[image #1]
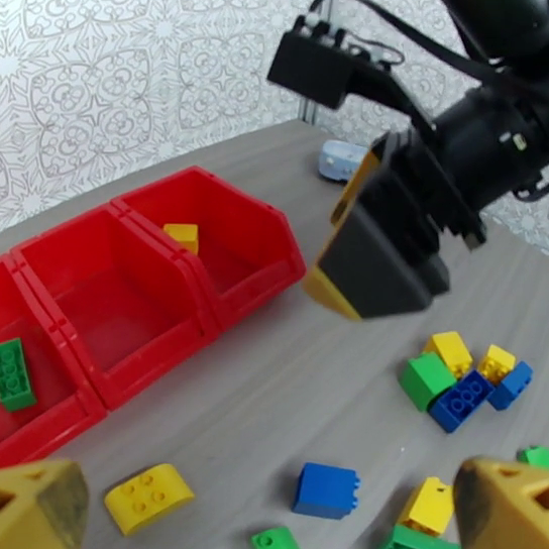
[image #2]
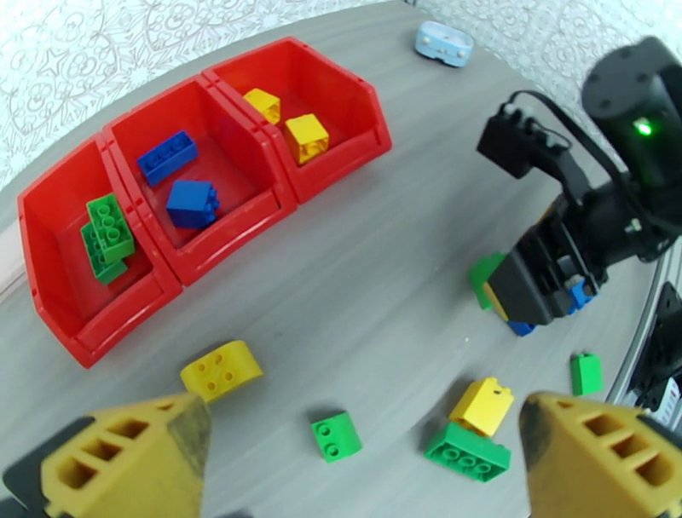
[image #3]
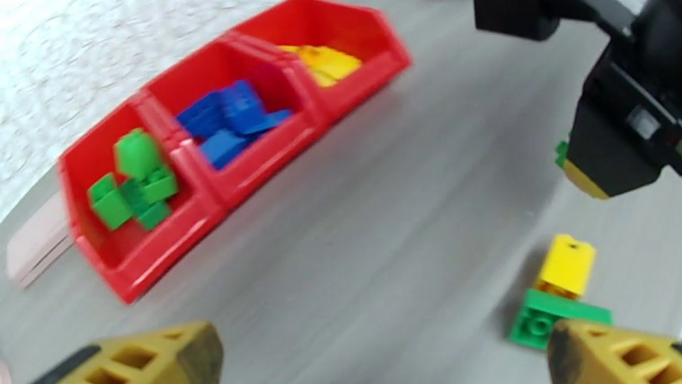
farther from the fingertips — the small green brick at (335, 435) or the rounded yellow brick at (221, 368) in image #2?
rounded yellow brick

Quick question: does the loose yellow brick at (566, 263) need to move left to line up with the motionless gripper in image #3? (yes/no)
Yes.

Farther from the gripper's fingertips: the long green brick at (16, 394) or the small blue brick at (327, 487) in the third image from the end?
long green brick

